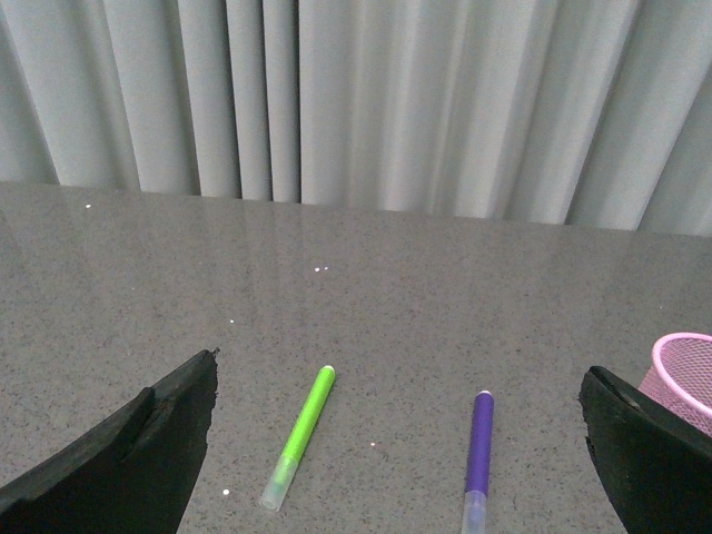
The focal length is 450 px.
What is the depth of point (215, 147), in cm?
67.9
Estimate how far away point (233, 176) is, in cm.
71.7
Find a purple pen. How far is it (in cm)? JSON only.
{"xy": [478, 446], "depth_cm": 34.5}
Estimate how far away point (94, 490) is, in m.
0.060
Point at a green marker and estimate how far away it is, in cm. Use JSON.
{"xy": [302, 435], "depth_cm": 34.6}
